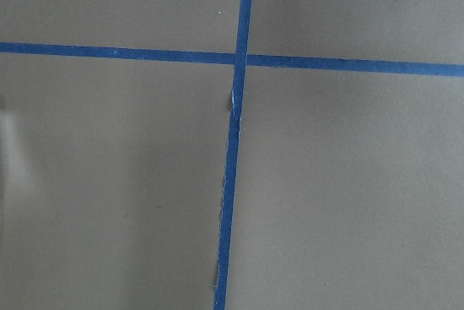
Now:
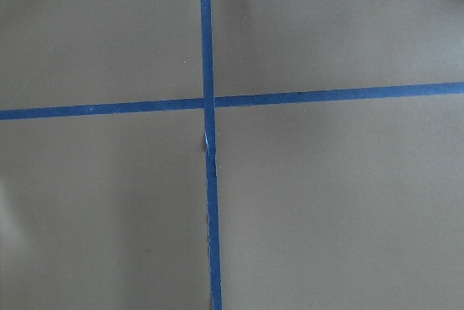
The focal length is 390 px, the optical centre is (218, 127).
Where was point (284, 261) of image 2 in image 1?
[300, 237]
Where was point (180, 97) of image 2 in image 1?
[210, 50]
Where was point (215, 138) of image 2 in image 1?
[242, 98]
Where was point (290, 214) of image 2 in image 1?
[313, 188]
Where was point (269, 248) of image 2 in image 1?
[286, 221]
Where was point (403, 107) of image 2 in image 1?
[454, 88]
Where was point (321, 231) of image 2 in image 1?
[344, 210]
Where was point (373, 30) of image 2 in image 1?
[432, 0]
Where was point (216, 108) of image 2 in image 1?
[247, 66]
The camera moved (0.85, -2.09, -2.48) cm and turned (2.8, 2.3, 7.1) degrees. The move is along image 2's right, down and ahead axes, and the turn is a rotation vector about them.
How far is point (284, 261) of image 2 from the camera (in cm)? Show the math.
Same point in image 1: (300, 237)
Lens distortion: small
Without the rotation = (300, 237) rotated by (-2.8, -2.3, -7.1) degrees = (299, 247)
Parallax in x = 299 - 284 = 15 px
Pixels from centre = 299 - 218 = 81 px
Depth = (focal length * move right - pixels from centre * move ahead) / parallax = (390 * 0.85 - 81 * (-2.48)) / 15 = (331.5 - (-200.88)) / 15 = 532.38 / 15 = 35.5 cm
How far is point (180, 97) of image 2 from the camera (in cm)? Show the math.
Same point in image 1: (210, 50)
Lens distortion: small
Without the rotation = (210, 50) rotated by (-2.8, -2.3, -7.1) degrees = (186, 72)
Parallax in y = 72 - 97 = -25 px
Pixels from centre = 72 - 127 = -55 px
Depth = (focal length * move down - pixels from centre * move ahead) / parallax = (390 * (-2.09) - (-55) * (-2.48)) / (-25) = (-815.1 - 136.4) / (-25) = -951.5 / (-25) = 38.1 cm
